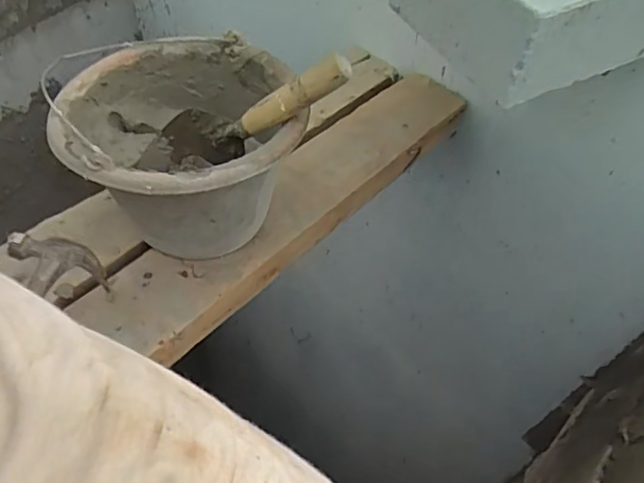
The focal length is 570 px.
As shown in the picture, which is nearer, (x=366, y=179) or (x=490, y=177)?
(x=366, y=179)

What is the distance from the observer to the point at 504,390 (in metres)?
1.210

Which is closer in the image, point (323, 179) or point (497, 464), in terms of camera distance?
point (323, 179)

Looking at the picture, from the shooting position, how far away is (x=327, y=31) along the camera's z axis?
104.9 cm

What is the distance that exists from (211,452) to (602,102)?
735mm

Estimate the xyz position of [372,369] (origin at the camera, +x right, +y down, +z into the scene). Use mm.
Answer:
(131, 341, 1488)

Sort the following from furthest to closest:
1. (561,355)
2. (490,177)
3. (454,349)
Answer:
(454,349) > (561,355) > (490,177)

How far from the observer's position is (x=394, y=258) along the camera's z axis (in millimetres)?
1260

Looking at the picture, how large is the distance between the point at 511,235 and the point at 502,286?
130mm

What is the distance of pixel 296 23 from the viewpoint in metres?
1.092

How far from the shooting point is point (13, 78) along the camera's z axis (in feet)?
4.003

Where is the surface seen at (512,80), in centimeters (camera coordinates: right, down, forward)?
(17.3, -14.6, 53.0)

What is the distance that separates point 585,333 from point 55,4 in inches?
48.04

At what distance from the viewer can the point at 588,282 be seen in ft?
2.938

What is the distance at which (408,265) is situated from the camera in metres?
1.247

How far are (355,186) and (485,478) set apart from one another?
3.082ft

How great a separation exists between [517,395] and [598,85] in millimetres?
692

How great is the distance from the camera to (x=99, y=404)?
0.145 meters

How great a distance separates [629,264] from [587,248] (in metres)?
0.060

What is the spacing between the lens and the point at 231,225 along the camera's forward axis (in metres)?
0.580

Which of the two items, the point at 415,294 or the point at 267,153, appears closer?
the point at 267,153

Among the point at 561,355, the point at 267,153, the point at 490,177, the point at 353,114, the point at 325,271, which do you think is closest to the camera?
the point at 267,153

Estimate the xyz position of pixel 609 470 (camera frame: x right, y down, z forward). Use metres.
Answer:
(0.295, 0.237, 0.587)
